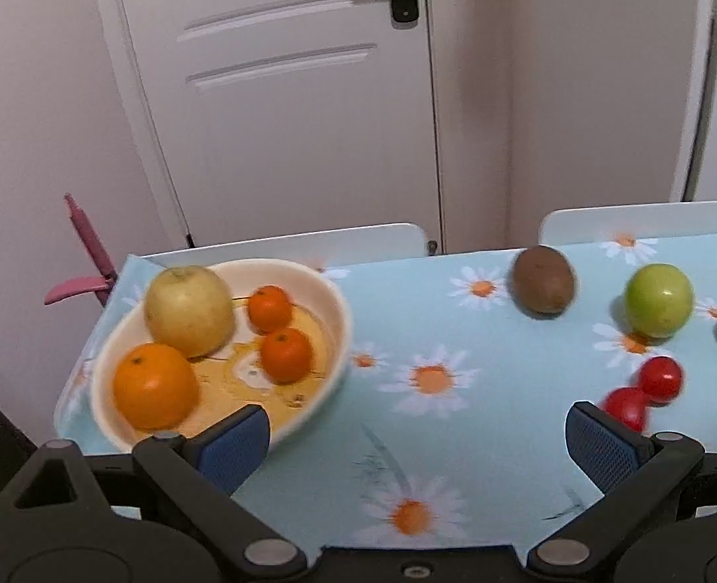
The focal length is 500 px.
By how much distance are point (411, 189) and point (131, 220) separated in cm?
77.9

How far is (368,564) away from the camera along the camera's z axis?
60 mm

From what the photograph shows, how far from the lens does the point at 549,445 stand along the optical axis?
27.8cm

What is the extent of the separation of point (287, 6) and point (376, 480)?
1.119 metres

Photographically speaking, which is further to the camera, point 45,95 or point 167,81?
point 167,81

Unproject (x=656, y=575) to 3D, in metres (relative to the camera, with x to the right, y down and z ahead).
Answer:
(0.037, 0.037, 0.048)

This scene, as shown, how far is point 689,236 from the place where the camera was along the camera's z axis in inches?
16.19

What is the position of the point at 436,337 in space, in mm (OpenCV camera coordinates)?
(58, 34, 366)

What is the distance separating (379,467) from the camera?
0.287 m

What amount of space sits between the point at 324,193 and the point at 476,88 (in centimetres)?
50.2

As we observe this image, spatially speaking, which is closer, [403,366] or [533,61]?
[403,366]

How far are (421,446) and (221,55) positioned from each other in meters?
1.144

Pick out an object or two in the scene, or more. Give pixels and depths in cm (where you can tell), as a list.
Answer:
- yellow apple [190, 310]: 34.6 cm
- bowl [328, 362]

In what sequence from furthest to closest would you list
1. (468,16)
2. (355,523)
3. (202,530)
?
(468,16) > (355,523) > (202,530)

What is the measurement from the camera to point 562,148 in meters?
0.835

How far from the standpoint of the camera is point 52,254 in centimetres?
91.3

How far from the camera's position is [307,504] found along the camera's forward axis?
0.902ft

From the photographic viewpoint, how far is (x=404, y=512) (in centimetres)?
26.2
